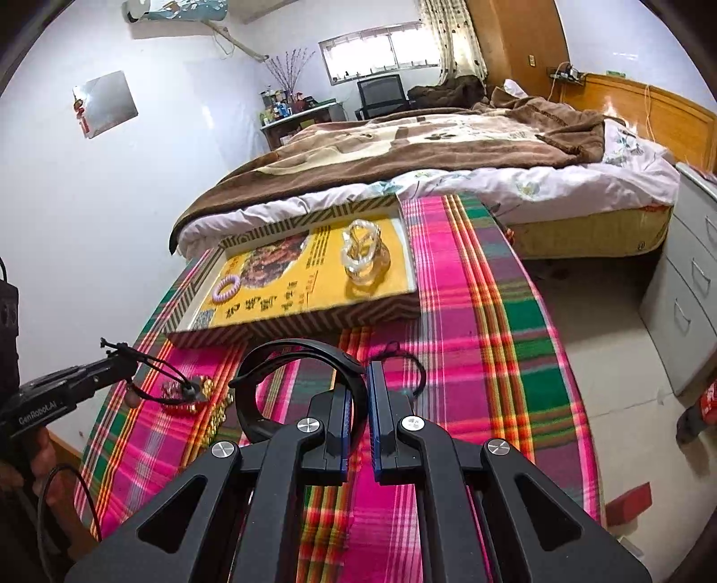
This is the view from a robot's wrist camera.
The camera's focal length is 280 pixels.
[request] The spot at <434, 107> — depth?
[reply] 184.8 cm.
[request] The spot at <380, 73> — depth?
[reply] 205.6 cm.
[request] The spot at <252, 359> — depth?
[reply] 12.5 cm.
